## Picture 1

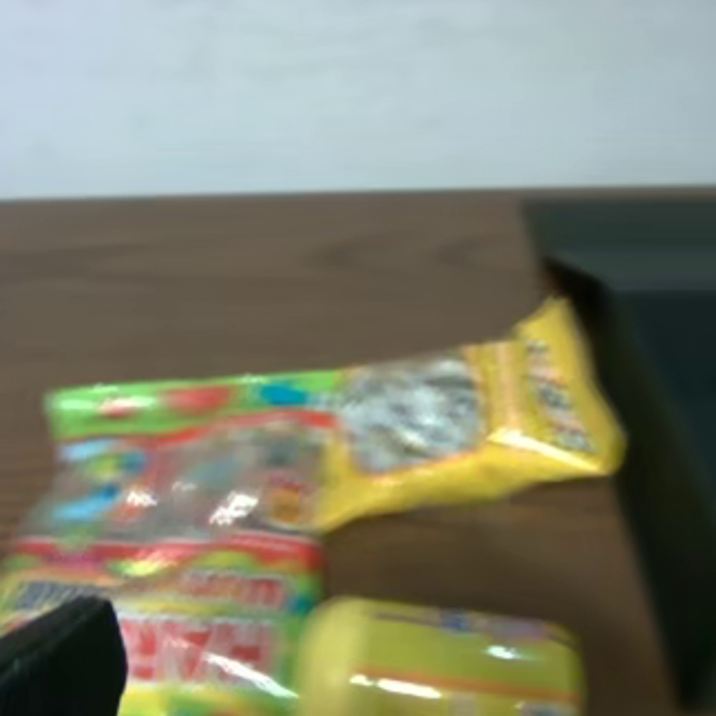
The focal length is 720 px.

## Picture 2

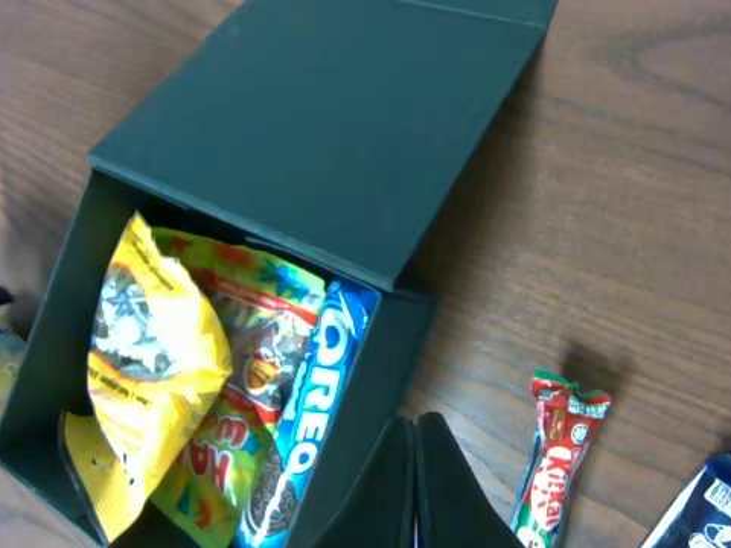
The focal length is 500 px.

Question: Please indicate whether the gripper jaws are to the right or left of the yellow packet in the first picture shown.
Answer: left

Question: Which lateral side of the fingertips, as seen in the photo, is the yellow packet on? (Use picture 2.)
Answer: left

